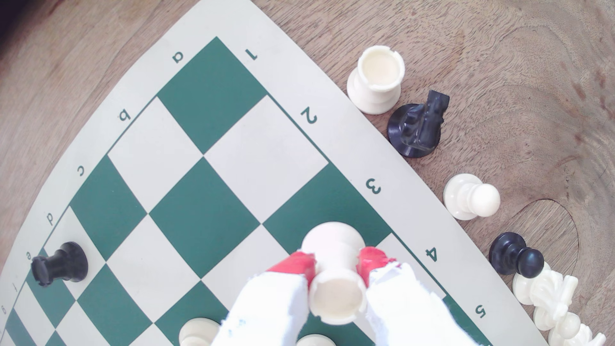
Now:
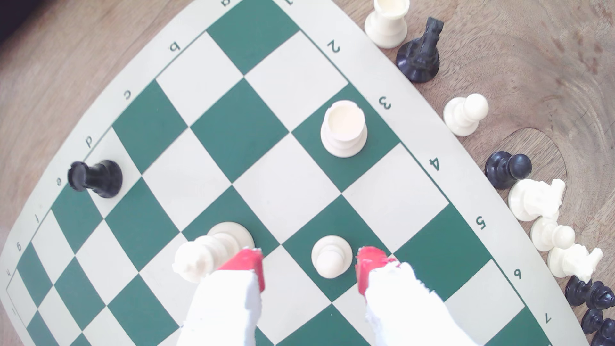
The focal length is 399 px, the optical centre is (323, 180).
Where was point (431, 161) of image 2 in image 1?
[428, 252]
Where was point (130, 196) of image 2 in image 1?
[97, 282]
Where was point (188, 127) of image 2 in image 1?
[147, 214]
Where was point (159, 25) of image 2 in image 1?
[108, 85]
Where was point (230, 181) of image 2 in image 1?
[199, 276]
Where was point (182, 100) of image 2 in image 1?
[137, 181]
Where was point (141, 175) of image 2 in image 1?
[105, 261]
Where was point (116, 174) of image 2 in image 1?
[79, 258]
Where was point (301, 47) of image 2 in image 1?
[270, 117]
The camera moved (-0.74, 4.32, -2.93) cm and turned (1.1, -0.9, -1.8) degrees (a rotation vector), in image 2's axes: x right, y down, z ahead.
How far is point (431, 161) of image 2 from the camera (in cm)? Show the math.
Same point in image 1: (428, 252)
Lens distortion: small
Without the rotation = (428, 252) rotated by (-1.1, 0.9, 1.8) degrees = (433, 264)
Disparity in y = 264 - 161 = 103 px
Pixels from centre = 264 - 180 = 84 px
Depth = (focal length * move down - pixels from centre * move ahead) / disparity = (399 * 4.32 - 84 * (-2.93)) / 103 = (1723.68 - (-246.12)) / 103 = 1969.8 / 103 = 19.1 cm
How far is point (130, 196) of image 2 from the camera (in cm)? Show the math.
Same point in image 1: (97, 282)
Lens distortion: too large to triangulate
Estimated depth ~ 19.2 cm
